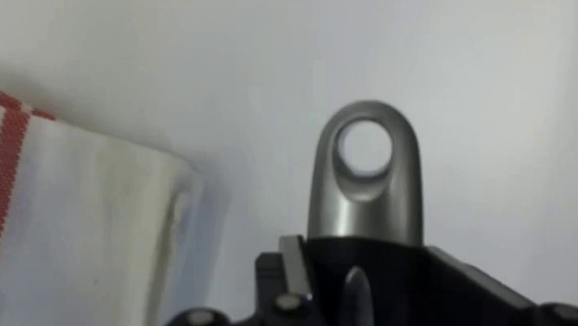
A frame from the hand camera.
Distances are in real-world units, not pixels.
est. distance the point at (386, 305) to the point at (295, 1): 151 millimetres
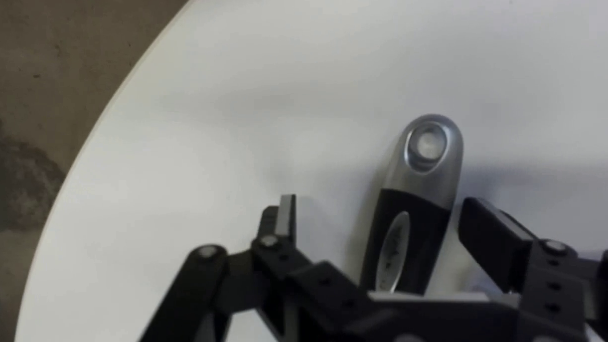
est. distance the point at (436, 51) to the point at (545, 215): 85 millimetres
